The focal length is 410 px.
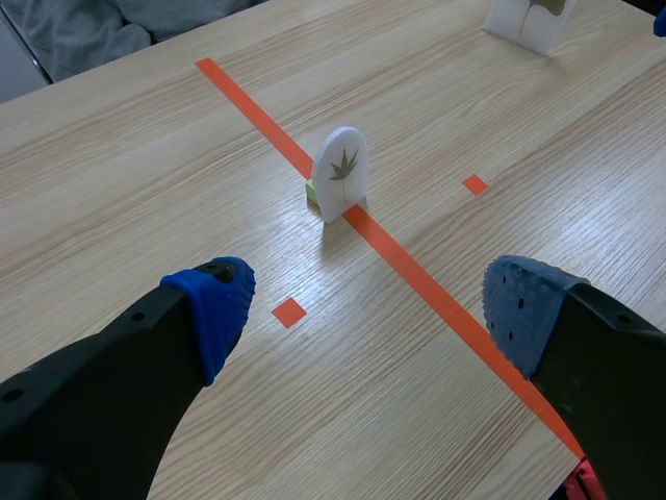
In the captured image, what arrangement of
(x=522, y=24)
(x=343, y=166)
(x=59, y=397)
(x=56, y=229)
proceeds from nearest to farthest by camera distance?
(x=59, y=397) → (x=343, y=166) → (x=56, y=229) → (x=522, y=24)

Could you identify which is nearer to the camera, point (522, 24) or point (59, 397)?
point (59, 397)

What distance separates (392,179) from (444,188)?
0.166 feet

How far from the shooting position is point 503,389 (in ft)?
0.98

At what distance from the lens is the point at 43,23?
664 mm

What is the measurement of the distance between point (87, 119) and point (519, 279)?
480mm

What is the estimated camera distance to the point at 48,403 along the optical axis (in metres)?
0.06

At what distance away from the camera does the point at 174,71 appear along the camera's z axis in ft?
1.56

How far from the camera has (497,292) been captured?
115 mm

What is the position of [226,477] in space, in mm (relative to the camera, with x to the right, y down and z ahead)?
(-73, 144, 267)

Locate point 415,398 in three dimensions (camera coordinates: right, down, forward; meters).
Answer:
(0.057, 0.101, 0.294)

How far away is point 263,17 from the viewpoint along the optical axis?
53.3 centimetres

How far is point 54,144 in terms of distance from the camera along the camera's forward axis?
415 millimetres

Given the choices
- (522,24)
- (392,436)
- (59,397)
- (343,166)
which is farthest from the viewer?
(522,24)

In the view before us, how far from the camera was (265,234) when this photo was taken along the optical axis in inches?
14.29

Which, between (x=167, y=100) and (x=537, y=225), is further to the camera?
(x=167, y=100)

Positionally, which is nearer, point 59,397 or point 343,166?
point 59,397

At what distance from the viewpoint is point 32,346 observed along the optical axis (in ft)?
1.01

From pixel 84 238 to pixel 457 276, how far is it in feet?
1.07

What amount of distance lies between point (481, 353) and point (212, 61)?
1.438ft

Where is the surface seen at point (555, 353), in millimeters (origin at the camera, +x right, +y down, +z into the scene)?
(51, 22, 96)

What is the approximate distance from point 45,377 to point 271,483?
0.779 ft
